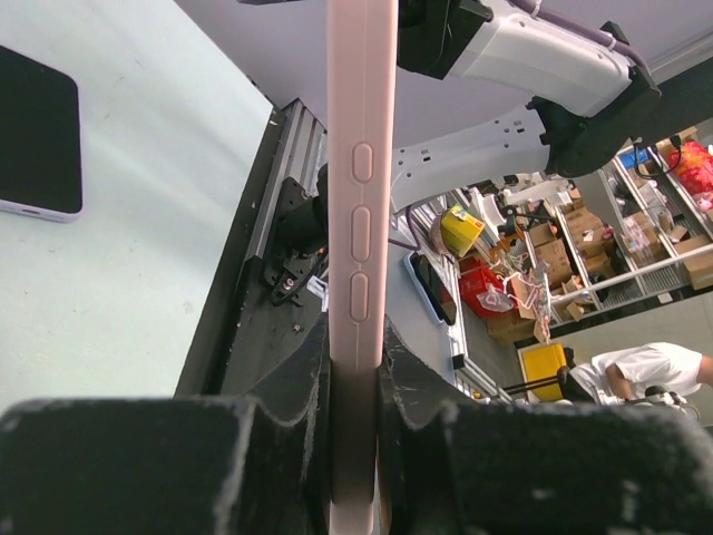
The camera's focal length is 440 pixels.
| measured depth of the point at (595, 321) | 414.4 cm |
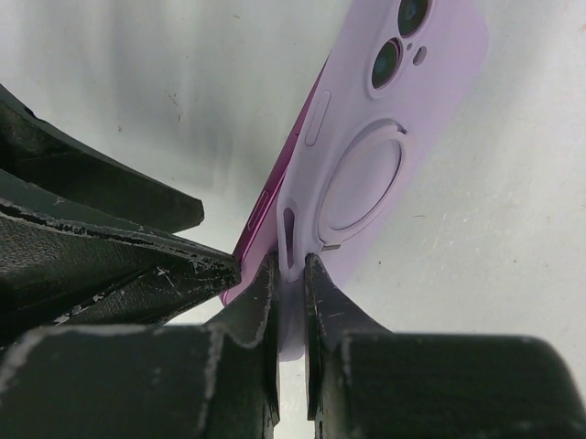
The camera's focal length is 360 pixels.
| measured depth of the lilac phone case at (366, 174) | 15.2 cm |
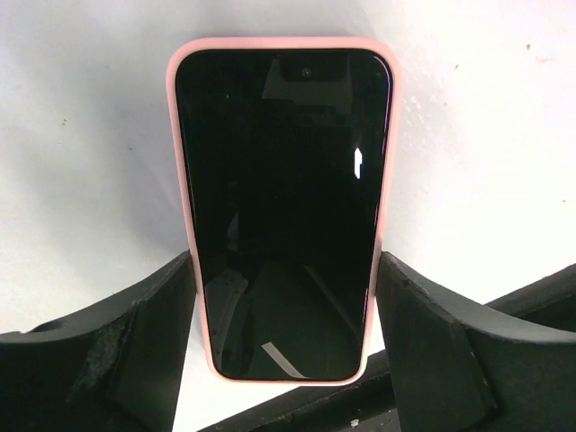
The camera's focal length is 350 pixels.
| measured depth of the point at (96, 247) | 15.1 cm |
